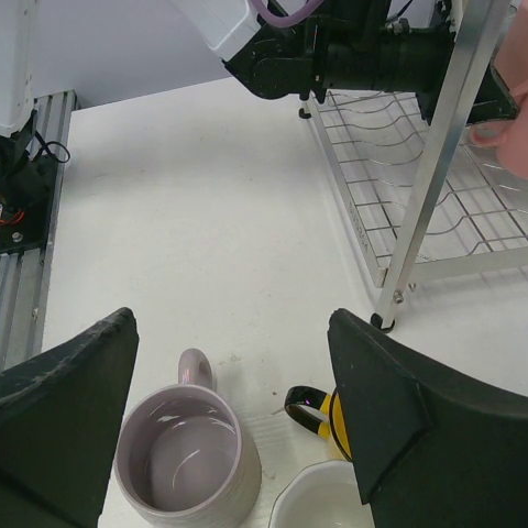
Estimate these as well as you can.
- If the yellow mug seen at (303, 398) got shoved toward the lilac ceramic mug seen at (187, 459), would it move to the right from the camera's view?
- No.
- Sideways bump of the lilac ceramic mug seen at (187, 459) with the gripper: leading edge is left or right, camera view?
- Left.
